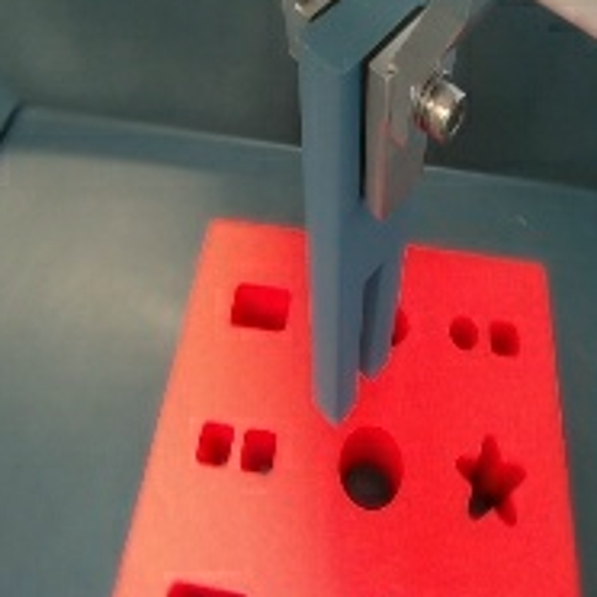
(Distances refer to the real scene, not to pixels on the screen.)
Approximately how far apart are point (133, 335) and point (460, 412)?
235mm

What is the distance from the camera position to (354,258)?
16.0 centimetres

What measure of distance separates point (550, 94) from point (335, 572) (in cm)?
31.2

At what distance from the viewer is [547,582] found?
25.0 centimetres

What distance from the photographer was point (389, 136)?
0.123 metres

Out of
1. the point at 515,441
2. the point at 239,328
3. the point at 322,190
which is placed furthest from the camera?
the point at 239,328

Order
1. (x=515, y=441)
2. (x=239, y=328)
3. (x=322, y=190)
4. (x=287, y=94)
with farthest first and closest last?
(x=287, y=94), (x=239, y=328), (x=515, y=441), (x=322, y=190)

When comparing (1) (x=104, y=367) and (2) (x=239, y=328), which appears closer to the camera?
(2) (x=239, y=328)

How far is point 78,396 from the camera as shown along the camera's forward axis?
0.361 meters

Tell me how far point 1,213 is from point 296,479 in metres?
0.316

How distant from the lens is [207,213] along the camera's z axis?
1.384 feet

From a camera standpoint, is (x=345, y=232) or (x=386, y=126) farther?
(x=345, y=232)

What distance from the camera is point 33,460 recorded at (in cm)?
34.4

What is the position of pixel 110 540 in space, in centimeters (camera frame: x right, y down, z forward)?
(-11.5, 11.1, 32.1)

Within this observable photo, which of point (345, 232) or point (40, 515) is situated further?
point (40, 515)

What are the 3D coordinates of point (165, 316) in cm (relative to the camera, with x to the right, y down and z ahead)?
(-9.9, 0.9, 38.4)

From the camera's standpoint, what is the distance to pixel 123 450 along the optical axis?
343mm

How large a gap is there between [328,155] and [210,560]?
19.4 centimetres

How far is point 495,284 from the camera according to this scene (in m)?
0.323

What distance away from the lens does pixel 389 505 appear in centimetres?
27.0

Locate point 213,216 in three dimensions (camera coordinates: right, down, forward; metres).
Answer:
(-0.070, -0.051, 0.420)

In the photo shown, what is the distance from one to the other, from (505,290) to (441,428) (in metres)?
0.088

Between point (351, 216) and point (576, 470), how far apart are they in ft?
0.863
